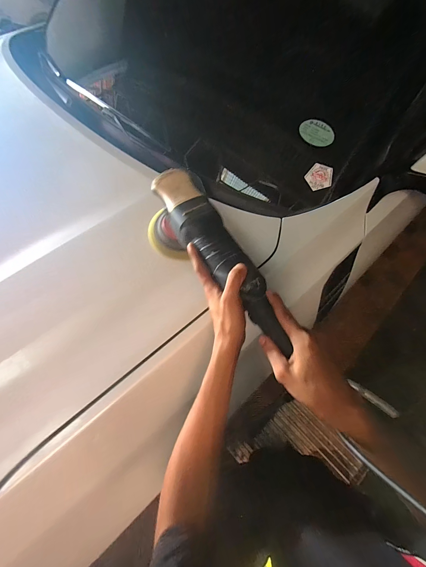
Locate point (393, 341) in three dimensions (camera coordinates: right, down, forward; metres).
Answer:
(1.133, 0.362, 1.586)

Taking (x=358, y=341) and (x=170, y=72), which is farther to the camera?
(x=358, y=341)

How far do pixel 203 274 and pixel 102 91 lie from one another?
5.154 feet

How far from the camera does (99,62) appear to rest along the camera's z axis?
1349mm

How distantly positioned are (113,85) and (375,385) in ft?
8.060

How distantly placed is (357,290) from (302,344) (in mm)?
1854

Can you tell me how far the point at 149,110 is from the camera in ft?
4.907

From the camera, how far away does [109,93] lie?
144.0 centimetres

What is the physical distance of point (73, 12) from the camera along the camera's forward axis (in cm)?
117.5

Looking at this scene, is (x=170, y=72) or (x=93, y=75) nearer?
(x=93, y=75)

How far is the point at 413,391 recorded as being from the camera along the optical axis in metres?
1.518

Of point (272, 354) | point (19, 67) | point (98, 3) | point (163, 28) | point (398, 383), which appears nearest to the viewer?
point (272, 354)

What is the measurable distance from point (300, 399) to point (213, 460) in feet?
0.507

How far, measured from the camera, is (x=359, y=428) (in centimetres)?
28.6

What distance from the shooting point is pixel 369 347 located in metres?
1.693

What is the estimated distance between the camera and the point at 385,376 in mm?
1637

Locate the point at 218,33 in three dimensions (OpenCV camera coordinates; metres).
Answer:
(0.028, -1.293, 1.306)

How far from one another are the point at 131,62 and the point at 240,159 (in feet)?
2.715

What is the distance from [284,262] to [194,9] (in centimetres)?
156.9

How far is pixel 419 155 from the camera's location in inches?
25.19

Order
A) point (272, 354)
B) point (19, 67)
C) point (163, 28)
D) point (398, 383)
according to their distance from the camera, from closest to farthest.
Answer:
point (272, 354), point (19, 67), point (163, 28), point (398, 383)

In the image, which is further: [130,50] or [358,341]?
[358,341]

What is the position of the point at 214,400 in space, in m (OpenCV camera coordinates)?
(0.002, 0.166, 0.357)
